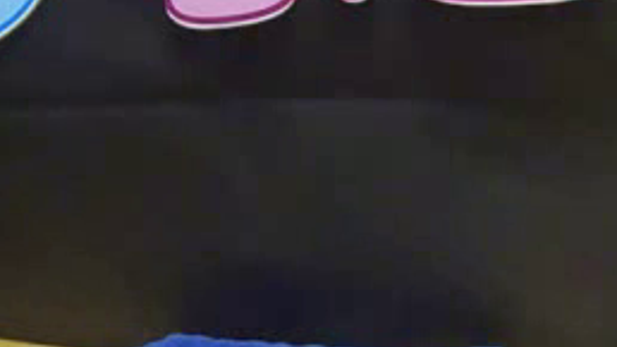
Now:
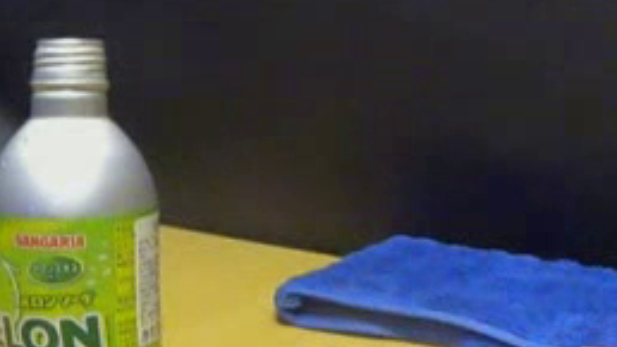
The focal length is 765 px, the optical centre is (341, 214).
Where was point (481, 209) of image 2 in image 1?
[235, 304]
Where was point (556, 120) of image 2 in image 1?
[284, 224]
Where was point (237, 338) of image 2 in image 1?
out of view
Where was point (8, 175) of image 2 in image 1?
out of view
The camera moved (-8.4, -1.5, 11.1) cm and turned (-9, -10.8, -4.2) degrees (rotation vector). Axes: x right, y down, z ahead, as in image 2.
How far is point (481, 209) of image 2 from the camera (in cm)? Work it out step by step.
Match in image 1: (235, 304)
Lens distortion: too large to triangulate
Depth by eye ~ 63.3 cm
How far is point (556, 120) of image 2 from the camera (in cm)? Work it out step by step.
Match in image 1: (284, 224)
Lens distortion: too large to triangulate
Depth by eye ~ 56.8 cm
